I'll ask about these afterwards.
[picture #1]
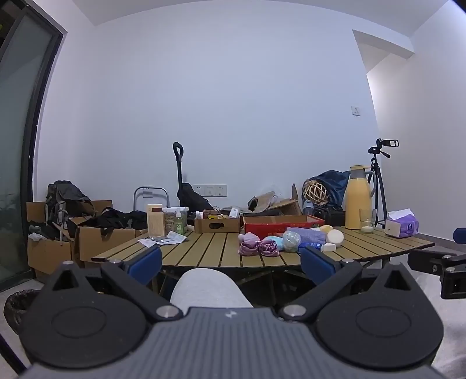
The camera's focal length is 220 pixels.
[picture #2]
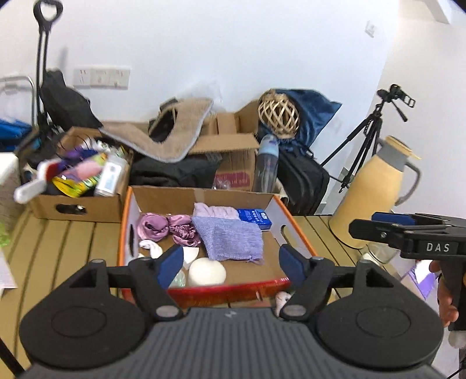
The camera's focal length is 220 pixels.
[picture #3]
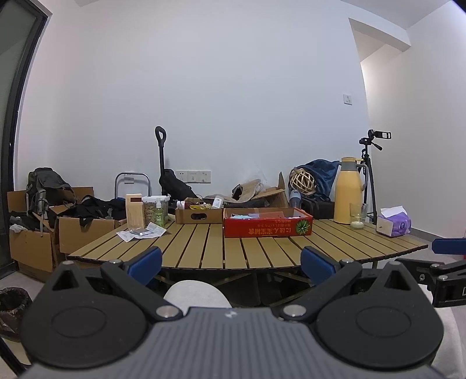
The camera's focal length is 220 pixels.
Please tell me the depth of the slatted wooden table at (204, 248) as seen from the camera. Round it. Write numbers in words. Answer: sixty-six centimetres
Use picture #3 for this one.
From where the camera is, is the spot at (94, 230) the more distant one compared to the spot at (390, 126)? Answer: nope
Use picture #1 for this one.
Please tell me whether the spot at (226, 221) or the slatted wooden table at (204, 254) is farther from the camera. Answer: the spot at (226, 221)
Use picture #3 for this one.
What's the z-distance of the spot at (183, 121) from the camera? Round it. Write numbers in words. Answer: one hundred fifty-three centimetres
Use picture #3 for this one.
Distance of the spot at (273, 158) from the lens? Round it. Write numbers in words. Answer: one hundred fifty-eight centimetres
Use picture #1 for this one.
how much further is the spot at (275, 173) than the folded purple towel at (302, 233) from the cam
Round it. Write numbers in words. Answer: ninety-two centimetres
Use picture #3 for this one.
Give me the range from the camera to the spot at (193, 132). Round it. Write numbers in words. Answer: one hundred fifty-four centimetres
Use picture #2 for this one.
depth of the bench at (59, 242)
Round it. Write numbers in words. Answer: thirty-one centimetres
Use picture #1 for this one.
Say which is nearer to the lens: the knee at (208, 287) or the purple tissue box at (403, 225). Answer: the knee
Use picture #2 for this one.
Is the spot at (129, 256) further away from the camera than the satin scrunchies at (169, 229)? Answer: nope
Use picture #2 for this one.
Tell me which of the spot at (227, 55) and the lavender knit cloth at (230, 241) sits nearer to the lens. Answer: the lavender knit cloth at (230, 241)
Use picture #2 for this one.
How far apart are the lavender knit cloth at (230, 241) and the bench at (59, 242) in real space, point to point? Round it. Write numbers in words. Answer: thirty-three centimetres
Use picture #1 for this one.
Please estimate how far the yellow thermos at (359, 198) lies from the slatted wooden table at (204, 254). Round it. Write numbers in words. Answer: seventy-five centimetres
